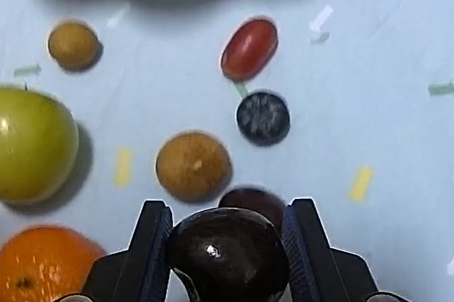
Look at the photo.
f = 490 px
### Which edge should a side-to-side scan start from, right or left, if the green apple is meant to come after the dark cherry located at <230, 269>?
right

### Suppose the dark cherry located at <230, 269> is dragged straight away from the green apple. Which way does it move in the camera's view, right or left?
right

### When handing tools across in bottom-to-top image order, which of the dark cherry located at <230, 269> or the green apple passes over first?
the dark cherry

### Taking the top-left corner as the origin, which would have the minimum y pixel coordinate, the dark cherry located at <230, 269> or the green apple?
the green apple

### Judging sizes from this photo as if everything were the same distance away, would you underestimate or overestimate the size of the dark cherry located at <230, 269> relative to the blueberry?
overestimate

